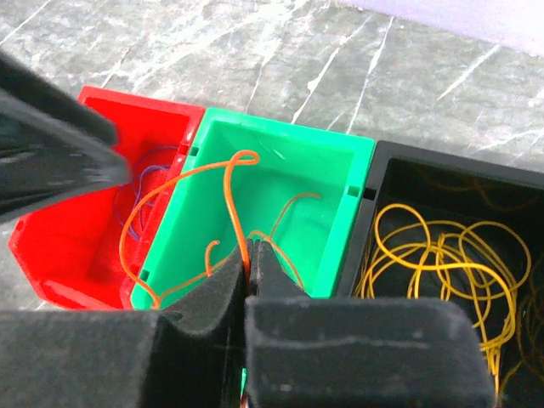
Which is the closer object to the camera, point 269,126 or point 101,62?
point 269,126

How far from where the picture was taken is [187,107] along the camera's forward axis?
0.27m

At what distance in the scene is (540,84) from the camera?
0.932 ft

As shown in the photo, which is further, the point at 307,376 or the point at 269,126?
the point at 269,126

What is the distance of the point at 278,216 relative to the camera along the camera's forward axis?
30.8cm

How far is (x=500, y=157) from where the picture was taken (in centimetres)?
27.7

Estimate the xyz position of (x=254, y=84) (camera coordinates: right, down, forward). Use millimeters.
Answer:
(-17, -115, 354)

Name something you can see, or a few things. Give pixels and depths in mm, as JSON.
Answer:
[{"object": "green bin", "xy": [328, 157], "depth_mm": 245}, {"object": "black bin", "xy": [498, 174], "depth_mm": 199}]

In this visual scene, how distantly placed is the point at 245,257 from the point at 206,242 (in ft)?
0.59

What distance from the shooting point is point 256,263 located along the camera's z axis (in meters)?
0.11

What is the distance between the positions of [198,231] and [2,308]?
0.792ft

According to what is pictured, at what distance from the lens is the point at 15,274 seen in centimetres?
36.6

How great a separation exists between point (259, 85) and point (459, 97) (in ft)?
0.57

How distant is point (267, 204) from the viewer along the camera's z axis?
314 millimetres

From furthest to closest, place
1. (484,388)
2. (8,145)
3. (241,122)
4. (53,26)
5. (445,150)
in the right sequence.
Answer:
(53,26)
(445,150)
(241,122)
(8,145)
(484,388)

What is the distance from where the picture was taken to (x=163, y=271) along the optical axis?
0.25 meters

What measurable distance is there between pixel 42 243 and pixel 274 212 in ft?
0.62

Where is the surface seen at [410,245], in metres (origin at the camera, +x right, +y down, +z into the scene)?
(0.093, 0.028, 0.247)
